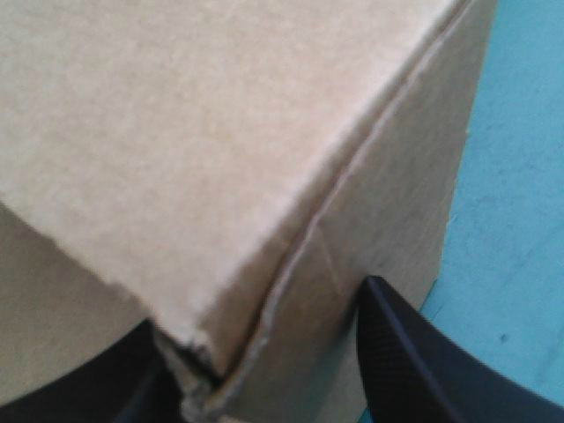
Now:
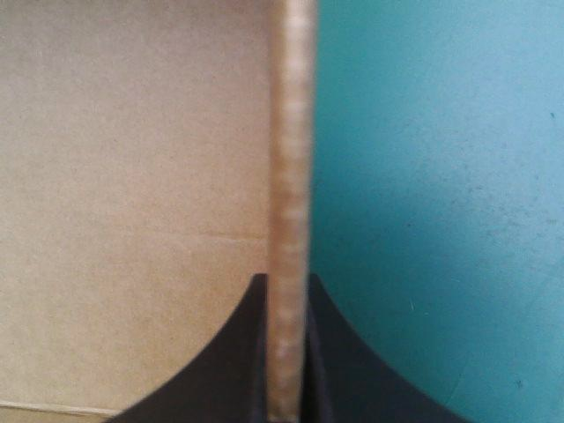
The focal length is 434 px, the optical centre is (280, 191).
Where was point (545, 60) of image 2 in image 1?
out of view
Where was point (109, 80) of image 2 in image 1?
out of view
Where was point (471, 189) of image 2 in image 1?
[490, 128]
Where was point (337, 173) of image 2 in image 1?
hidden
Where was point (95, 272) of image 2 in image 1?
out of view
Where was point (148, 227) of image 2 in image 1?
out of view
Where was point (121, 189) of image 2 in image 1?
out of view
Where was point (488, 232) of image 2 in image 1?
[501, 171]
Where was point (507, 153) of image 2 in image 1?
[536, 100]
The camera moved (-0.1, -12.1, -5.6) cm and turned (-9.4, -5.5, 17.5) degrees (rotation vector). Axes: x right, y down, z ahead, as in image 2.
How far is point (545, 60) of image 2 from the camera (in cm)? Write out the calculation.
Match in image 1: out of view, so can't triangulate
Depth by eye ≈ 29.7 cm
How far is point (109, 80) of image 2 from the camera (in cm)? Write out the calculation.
Match in image 1: out of view, so can't triangulate
Depth by eye ≈ 17.7 cm
